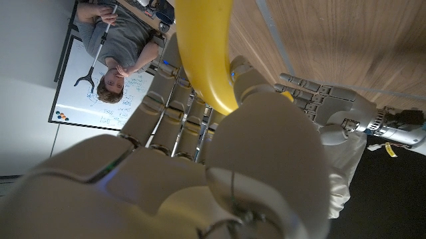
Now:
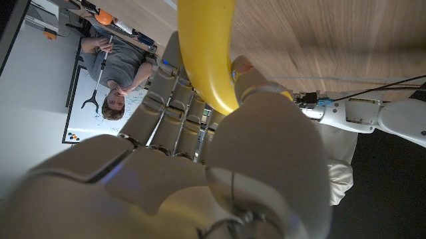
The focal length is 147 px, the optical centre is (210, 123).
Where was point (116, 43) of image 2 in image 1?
[120, 15]
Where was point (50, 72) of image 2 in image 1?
[36, 38]
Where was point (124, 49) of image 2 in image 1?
[129, 23]
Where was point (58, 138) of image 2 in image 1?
[43, 116]
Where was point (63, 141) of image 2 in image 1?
[50, 120]
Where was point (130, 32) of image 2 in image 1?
[145, 4]
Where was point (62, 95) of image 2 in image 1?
[51, 68]
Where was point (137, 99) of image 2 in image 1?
[136, 82]
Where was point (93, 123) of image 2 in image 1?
[85, 103]
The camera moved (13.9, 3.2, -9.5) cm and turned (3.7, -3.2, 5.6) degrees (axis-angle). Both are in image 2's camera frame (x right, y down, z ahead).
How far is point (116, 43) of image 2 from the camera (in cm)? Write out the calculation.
Match in image 1: (120, 15)
Lens distortion: small, but non-square pixels can throw off triangulation
Estimated depth ~ 124.7 cm
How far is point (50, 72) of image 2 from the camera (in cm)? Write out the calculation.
Match in image 1: (36, 38)
Lens distortion: small, but non-square pixels can throw off triangulation
Estimated depth ~ 157.0 cm
